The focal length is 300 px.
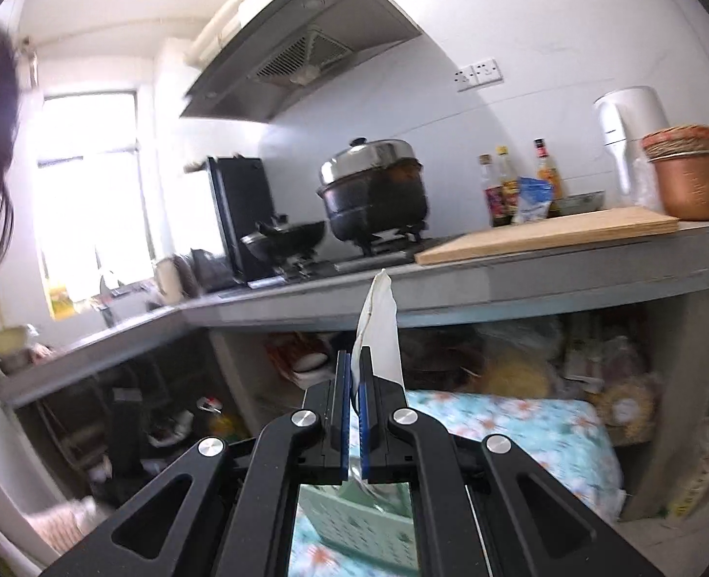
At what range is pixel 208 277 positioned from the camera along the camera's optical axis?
1486mm

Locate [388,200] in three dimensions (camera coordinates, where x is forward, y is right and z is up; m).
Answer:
(0.673, 0.079, 0.204)

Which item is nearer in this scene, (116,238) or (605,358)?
(605,358)

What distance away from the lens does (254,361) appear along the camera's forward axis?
114.3 centimetres

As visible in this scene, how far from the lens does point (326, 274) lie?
2.372ft

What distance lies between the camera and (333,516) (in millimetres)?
253

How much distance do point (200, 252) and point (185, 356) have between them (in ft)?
1.892

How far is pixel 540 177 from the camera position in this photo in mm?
751

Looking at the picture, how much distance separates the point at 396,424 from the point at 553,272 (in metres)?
0.407

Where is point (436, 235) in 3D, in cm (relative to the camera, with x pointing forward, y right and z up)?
(102.6, 28.9, 18.5)

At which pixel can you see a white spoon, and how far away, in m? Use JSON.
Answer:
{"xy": [379, 325], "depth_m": 0.144}

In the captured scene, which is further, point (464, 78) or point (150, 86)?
point (150, 86)

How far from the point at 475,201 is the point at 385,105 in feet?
1.655

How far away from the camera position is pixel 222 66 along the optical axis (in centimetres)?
75.1

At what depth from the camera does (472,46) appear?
736mm

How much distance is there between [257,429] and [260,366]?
28.3 cm

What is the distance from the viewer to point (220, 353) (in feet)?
3.637

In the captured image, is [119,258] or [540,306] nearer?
[540,306]
